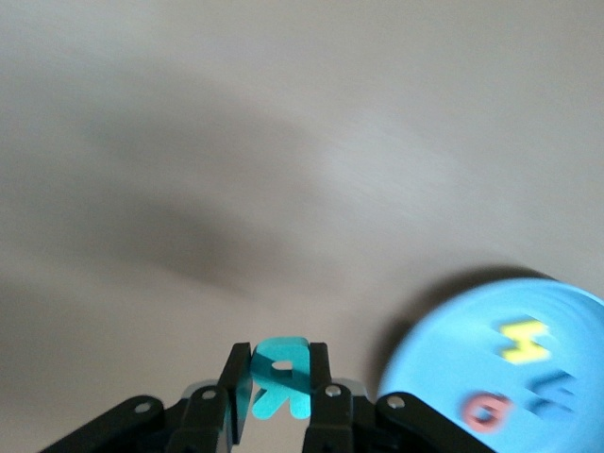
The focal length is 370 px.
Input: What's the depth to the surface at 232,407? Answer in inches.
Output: 4.8in
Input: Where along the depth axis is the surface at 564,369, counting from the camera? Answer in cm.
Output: 29.0cm
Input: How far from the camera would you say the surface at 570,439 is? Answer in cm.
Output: 30.0cm
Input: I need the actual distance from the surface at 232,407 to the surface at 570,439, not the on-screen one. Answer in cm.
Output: 32.2cm
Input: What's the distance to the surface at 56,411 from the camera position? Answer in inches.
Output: 11.0in
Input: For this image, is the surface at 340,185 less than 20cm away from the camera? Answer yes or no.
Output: no
